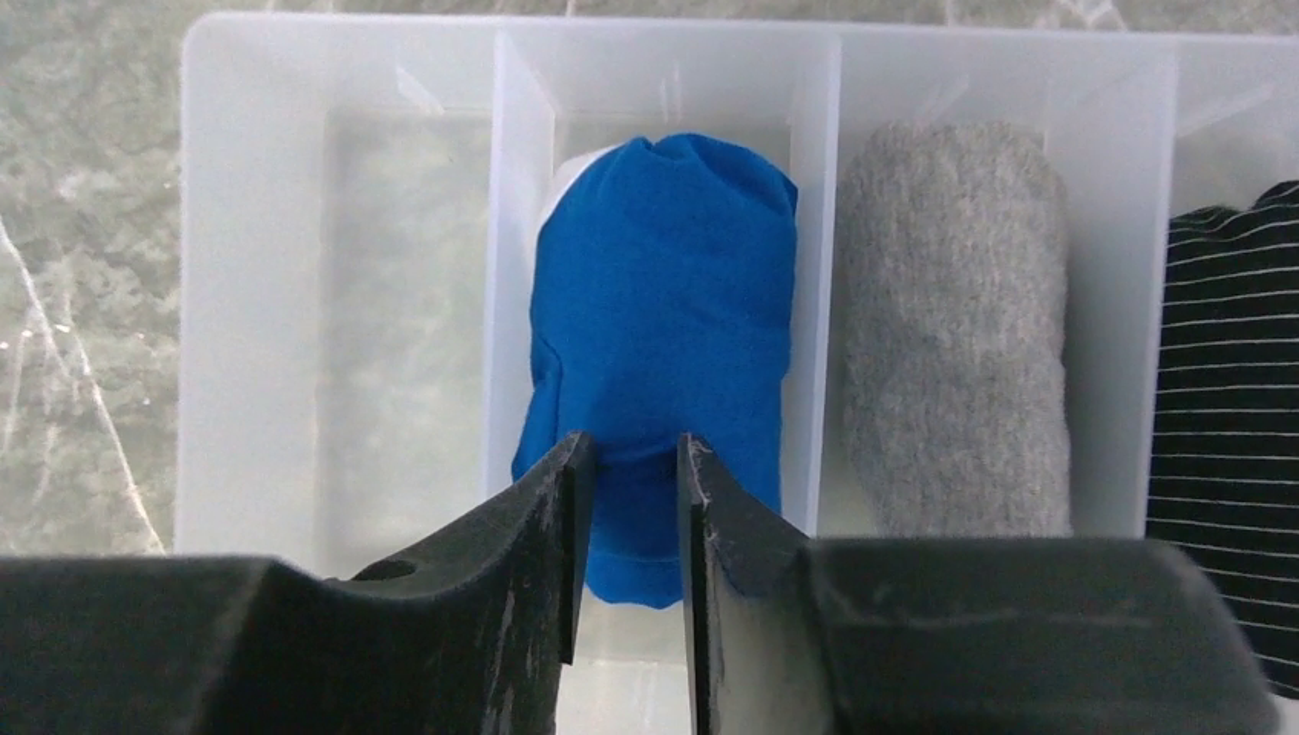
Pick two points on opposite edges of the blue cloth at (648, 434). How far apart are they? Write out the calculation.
Physical size ≈ 10.8 cm
Endpoints: (637, 602), (670, 136)
Size in the image = √((670 - 637)² + (602 - 136)²) = 467 px
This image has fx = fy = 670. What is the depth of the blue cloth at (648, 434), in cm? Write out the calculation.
Depth = focal length × physical size / size in the image = 670 × 10.8 / 467 = 15.5 cm
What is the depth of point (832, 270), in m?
0.170
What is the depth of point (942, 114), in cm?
16.3
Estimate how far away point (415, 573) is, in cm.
7.3
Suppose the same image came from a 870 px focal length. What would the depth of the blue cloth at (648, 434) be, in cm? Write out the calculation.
Depth = focal length × physical size / size in the image = 870 × 10.8 / 467 = 20.1 cm
